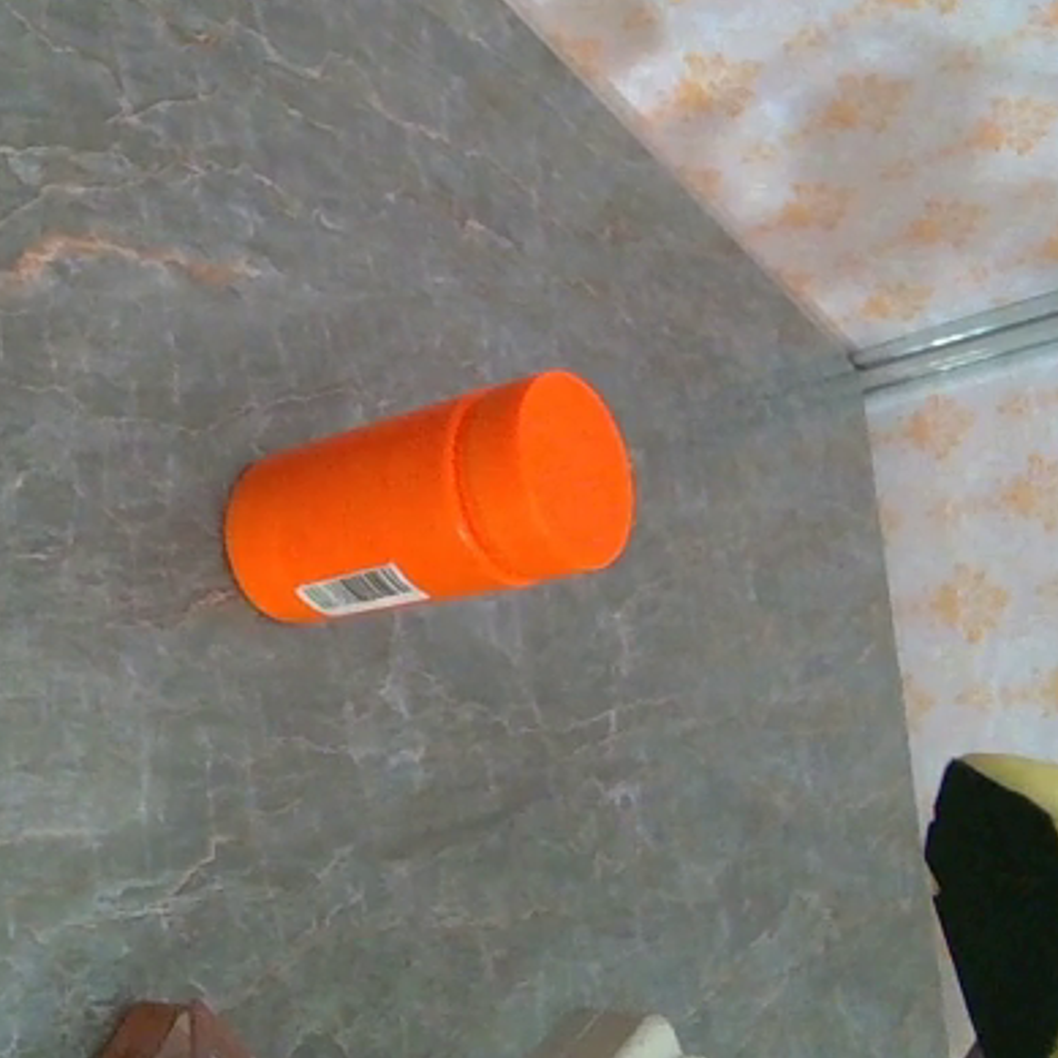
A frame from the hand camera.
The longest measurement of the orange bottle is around 0.119 m.
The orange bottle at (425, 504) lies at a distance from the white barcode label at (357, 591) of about 0.041 m.
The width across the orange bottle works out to 0.049 m.
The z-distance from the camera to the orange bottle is 0.265 m.
